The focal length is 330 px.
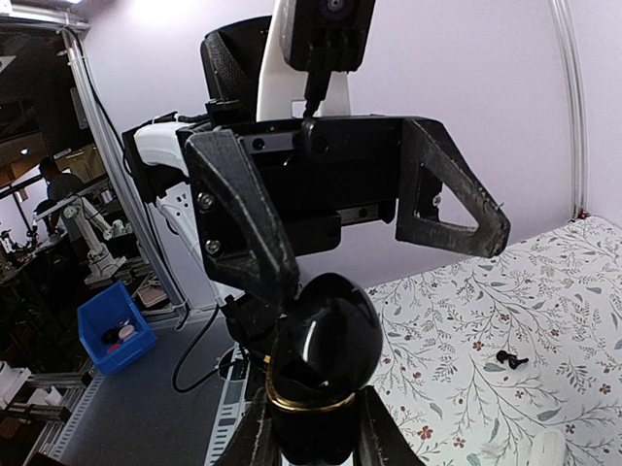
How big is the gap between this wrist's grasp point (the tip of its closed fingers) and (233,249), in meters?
0.07

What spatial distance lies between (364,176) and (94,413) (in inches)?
27.28

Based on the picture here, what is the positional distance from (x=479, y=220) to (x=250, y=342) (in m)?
0.43

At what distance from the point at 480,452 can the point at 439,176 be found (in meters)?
0.35

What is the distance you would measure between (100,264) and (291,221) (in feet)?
4.20

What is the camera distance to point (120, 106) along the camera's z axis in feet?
1.89

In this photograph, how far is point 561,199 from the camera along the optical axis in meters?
0.66

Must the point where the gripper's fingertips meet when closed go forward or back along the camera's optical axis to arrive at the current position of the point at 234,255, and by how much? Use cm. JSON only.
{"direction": "forward", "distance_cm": 4.4}

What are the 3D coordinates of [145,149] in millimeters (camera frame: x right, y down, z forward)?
(-228, -113, 405)

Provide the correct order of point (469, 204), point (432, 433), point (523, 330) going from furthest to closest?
point (523, 330) > point (432, 433) > point (469, 204)

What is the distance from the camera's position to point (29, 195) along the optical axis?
288.2 centimetres

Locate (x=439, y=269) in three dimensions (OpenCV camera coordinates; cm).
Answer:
(26.0, 7.8, 64.0)

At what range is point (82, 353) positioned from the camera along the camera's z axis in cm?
222.6

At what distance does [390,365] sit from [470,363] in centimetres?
12.2

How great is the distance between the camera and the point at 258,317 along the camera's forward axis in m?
0.48

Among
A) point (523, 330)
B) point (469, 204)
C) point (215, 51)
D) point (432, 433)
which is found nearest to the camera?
point (469, 204)

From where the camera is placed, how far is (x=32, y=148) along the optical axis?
3267mm

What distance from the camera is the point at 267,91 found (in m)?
0.16

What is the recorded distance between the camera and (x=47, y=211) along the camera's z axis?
2.202 ft

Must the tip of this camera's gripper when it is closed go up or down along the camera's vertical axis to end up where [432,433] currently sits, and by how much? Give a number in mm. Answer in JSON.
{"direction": "down", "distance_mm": 196}

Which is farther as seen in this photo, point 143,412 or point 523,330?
point 143,412

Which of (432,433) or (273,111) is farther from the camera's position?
(432,433)

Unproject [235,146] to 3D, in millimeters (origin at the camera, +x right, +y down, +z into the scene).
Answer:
(-29, -32, 119)

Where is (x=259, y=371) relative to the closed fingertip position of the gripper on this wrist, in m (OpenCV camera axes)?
(-0.089, 0.182, 0.423)

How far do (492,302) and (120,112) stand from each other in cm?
80.4

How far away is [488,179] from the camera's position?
0.64m

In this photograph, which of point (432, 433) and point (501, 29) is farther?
point (501, 29)
